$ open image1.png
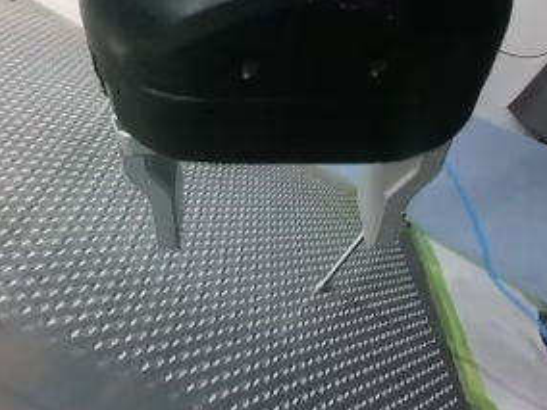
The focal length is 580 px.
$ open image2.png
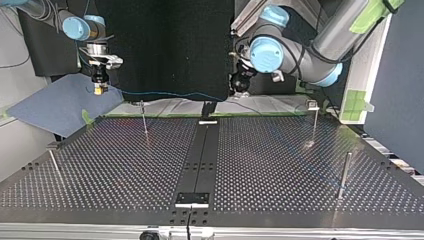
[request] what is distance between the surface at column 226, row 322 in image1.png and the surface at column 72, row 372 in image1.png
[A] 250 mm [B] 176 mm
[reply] [B] 176 mm
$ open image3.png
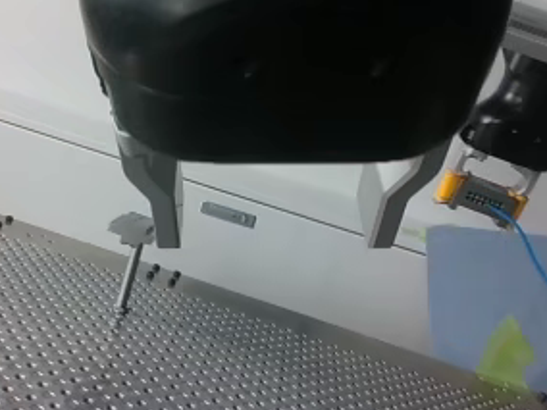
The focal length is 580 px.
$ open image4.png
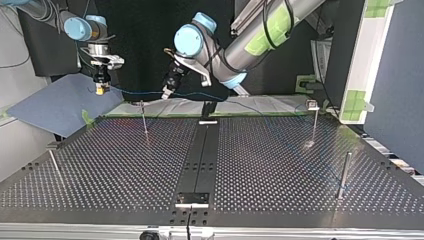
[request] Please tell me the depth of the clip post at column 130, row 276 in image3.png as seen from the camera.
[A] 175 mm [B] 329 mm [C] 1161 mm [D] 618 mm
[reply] [D] 618 mm
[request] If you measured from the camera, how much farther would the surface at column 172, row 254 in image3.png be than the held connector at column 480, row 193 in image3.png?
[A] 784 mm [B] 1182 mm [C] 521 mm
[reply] [A] 784 mm
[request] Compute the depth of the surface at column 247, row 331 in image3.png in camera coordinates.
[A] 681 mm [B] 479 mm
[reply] [A] 681 mm
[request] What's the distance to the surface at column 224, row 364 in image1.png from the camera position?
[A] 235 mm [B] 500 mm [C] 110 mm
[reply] [B] 500 mm
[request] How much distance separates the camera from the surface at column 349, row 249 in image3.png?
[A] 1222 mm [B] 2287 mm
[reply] [A] 1222 mm
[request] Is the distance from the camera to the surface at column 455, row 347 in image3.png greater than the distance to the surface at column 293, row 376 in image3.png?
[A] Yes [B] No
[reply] [A] Yes
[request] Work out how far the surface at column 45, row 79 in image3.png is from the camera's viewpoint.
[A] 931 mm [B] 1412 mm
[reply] [B] 1412 mm
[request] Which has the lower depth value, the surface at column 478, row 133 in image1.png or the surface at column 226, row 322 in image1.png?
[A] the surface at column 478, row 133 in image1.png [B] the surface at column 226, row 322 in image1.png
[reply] [B] the surface at column 226, row 322 in image1.png
